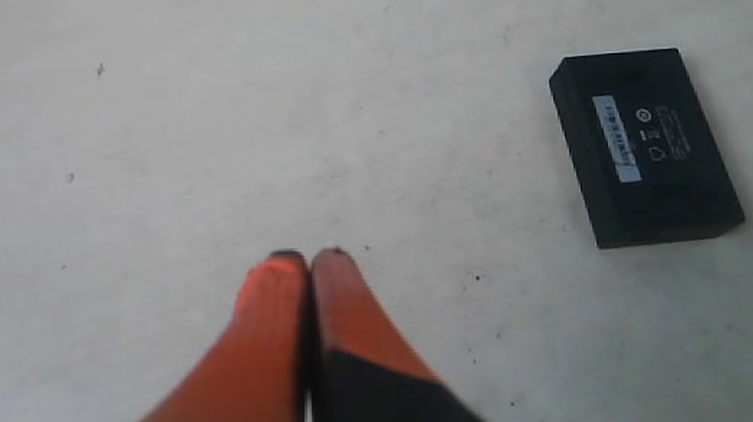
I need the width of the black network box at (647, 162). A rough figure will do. Best guess: 6 centimetres.
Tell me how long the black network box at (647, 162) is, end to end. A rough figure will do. It comes to about 8 centimetres.
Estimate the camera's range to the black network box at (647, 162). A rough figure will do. Roughly 30 centimetres.
